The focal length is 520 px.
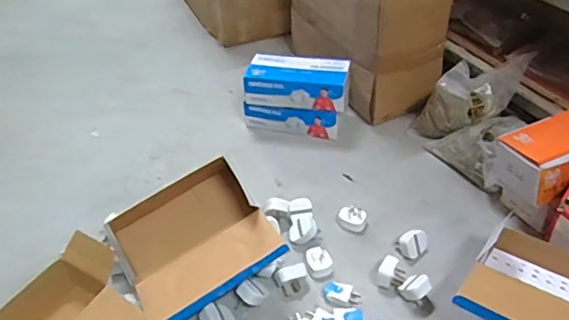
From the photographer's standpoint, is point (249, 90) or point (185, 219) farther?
point (249, 90)

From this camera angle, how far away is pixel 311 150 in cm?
113.4

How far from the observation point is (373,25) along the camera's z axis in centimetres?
103.1

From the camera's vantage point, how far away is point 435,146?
1.102m

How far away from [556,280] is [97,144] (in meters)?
0.950

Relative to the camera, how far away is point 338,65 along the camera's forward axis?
1.114 metres

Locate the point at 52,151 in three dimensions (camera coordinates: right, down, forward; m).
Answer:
(-0.509, -0.021, 1.180)

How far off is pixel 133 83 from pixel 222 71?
0.778 feet

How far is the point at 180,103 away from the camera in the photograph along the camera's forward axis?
4.237ft

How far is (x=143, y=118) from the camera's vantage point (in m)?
1.248

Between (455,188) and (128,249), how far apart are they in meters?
0.617

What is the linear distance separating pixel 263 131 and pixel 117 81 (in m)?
0.488

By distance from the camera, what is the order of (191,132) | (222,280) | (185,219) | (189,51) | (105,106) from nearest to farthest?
(222,280)
(185,219)
(191,132)
(105,106)
(189,51)

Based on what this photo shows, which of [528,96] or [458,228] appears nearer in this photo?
[458,228]

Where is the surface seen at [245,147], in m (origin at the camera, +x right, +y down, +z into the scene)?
(-0.084, -0.028, 1.131)

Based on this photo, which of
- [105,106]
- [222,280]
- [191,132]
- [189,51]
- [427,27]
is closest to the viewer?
[222,280]

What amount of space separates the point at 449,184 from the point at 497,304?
389 millimetres

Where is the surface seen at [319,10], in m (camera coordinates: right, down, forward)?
(0.081, -0.351, 1.195)

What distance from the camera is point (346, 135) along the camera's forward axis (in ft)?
3.837

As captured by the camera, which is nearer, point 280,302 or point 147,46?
point 280,302

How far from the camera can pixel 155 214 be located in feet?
2.971

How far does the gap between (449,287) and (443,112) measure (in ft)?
1.237

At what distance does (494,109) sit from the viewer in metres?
1.052
